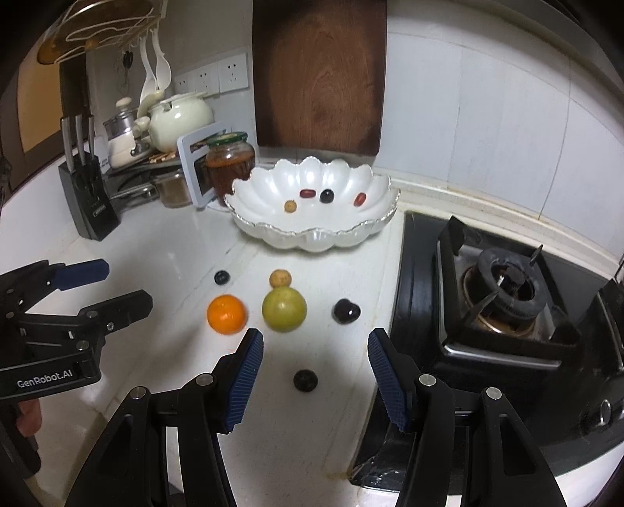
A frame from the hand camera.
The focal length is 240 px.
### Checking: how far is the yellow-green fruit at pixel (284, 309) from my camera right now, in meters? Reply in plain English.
From where the picture was taken, the yellow-green fruit at pixel (284, 309) is about 0.234 meters away.

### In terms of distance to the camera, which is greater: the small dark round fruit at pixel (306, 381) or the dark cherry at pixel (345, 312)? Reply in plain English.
Of the small dark round fruit at pixel (306, 381) and the dark cherry at pixel (345, 312), the camera is farther from the dark cherry.

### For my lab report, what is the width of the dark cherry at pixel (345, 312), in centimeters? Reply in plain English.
The width of the dark cherry at pixel (345, 312) is 2.7 centimeters.

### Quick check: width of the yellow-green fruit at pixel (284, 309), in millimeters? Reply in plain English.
The real width of the yellow-green fruit at pixel (284, 309) is roughly 45 millimeters.

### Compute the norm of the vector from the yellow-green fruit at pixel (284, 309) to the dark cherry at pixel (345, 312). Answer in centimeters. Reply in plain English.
A string stretched from the yellow-green fruit at pixel (284, 309) to the dark cherry at pixel (345, 312) would measure 6.4 centimeters.

